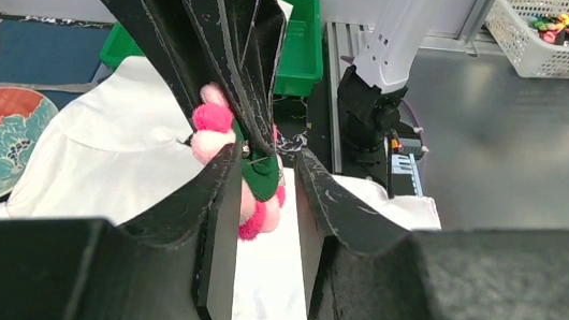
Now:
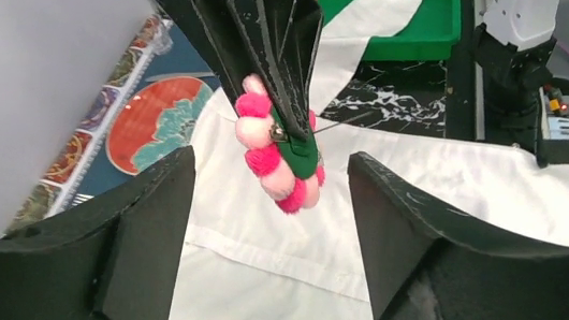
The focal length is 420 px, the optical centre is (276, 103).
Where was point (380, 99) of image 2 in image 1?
hidden
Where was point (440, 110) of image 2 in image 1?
[303, 143]
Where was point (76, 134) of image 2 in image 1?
out of view
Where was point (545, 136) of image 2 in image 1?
[391, 171]
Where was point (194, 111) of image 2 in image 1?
[30, 130]
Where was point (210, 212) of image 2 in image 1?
hidden
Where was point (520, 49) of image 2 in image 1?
[383, 92]
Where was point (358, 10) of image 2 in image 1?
hidden
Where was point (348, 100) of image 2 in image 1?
hidden
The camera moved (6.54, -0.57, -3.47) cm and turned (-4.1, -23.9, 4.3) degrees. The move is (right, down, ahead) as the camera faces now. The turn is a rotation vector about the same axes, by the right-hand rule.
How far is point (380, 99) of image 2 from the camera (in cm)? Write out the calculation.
Same point in image 1: hidden, so can't triangulate
Depth ≈ 68.1 cm
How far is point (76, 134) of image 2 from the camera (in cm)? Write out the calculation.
Same point in image 1: out of view, so can't triangulate
Depth ≈ 83.6 cm
